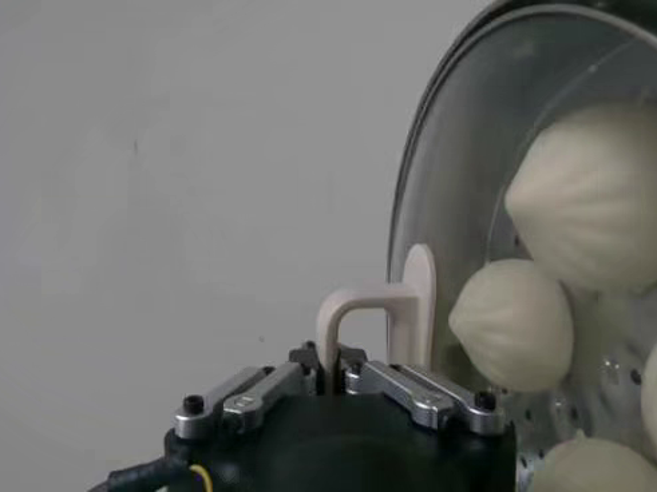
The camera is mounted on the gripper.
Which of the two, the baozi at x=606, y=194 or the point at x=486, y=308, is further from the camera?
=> point at x=486, y=308
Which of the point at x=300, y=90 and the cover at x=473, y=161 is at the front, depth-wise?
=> cover at x=473, y=161
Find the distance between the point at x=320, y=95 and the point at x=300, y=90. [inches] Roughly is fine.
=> 1
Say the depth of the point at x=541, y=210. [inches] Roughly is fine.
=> 7
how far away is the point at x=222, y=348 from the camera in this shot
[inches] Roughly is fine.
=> 20
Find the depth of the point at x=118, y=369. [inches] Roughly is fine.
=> 20
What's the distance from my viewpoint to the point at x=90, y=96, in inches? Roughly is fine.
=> 19
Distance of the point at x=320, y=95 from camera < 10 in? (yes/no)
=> No
